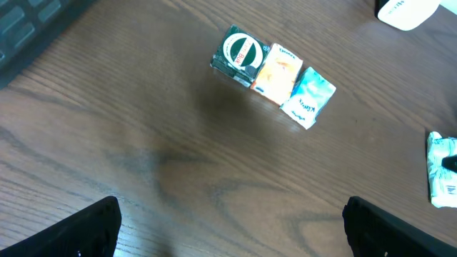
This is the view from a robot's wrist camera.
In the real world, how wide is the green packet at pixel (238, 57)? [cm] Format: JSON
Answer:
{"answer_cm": 6.1}
